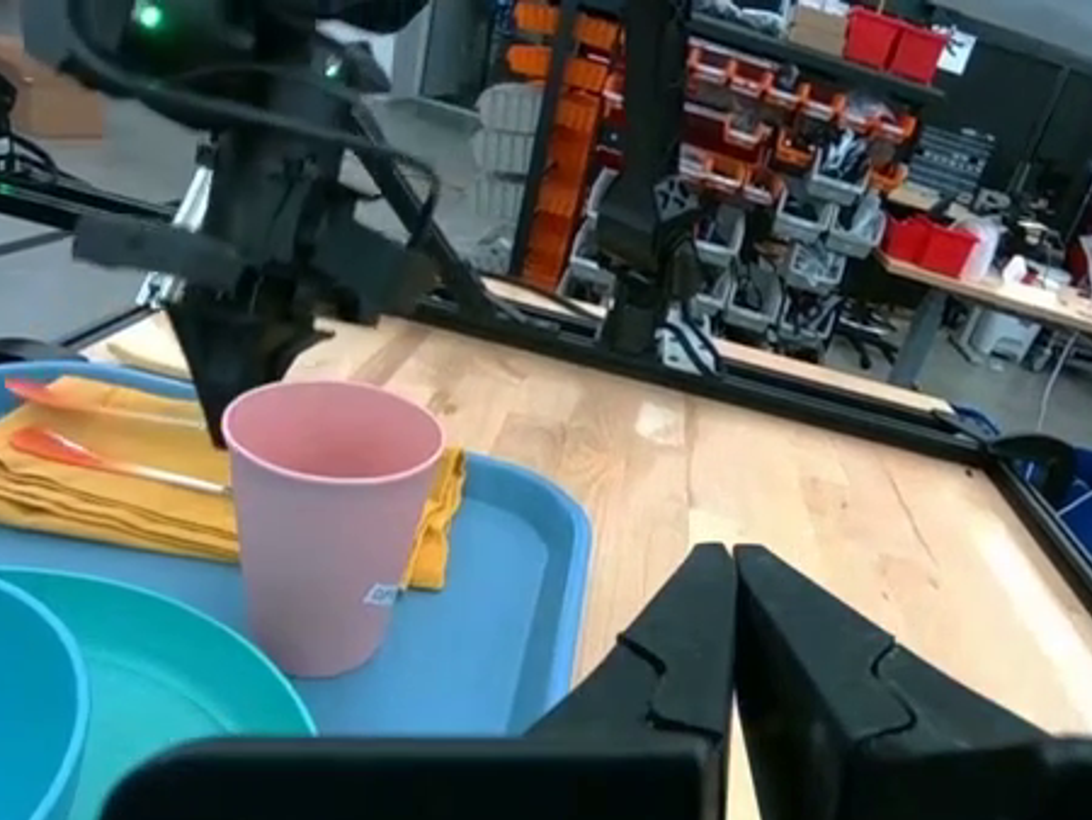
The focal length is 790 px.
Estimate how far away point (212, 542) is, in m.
0.38
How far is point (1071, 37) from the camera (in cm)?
376.7
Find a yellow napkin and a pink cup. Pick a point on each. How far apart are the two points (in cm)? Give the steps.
Yellow napkin: pixel (27, 493), depth ≈ 36.3 cm
Pink cup: pixel (336, 445), depth ≈ 34.1 cm
Difference across the image ≈ 15.5 cm
Depth difference = 36.3 - 34.1 = 2.2 cm
Total distance = √(difference across the image² + depth difference²) = √(15.5² + 2.2²) = 15.7 cm
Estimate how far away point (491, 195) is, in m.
2.65
